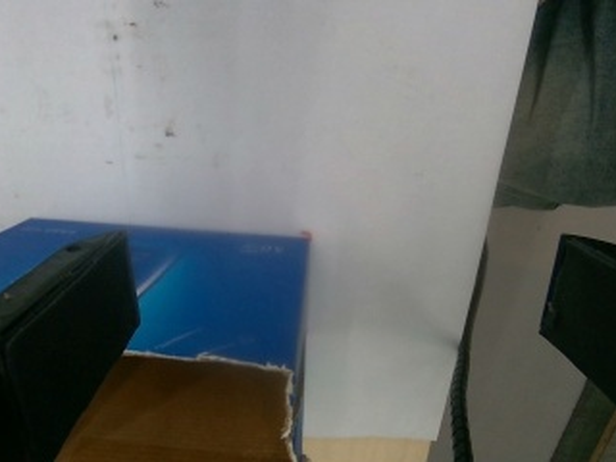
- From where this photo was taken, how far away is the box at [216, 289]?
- about 26.7 cm
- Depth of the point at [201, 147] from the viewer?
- about 32.8 cm
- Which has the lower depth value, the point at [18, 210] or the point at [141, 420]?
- the point at [141, 420]
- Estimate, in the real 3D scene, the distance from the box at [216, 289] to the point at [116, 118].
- about 16.5 cm
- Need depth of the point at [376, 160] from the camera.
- about 32.8 cm
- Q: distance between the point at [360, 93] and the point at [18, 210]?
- about 30.5 cm
